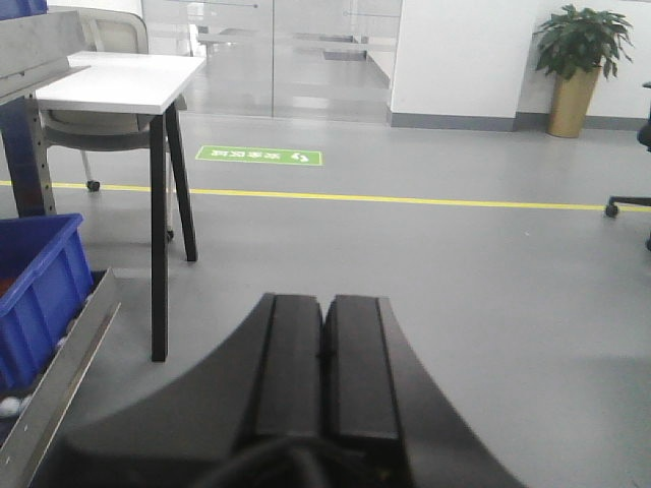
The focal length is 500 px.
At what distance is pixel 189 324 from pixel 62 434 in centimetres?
47.8

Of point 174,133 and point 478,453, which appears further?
point 174,133

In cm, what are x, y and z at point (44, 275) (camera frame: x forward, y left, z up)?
(94.1, 50.0, -10.1)

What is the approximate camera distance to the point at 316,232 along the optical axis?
86.58 inches

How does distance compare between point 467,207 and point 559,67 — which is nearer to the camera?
point 467,207

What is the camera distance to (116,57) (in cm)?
164.0

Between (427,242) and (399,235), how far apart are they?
0.13m

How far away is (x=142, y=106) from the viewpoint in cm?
107.6

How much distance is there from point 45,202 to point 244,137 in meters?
2.38

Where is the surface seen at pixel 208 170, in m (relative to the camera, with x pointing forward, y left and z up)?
(2.845, 0.598, 0.285)

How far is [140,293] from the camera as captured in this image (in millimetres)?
1720

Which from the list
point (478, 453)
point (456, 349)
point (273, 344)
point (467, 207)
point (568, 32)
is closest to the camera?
point (478, 453)

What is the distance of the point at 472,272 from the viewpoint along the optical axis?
195.2 cm

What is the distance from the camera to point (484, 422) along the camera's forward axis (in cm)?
128.7

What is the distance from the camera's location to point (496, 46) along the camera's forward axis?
3.67m

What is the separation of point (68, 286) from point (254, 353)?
3.464 ft

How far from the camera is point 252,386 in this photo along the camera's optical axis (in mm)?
81
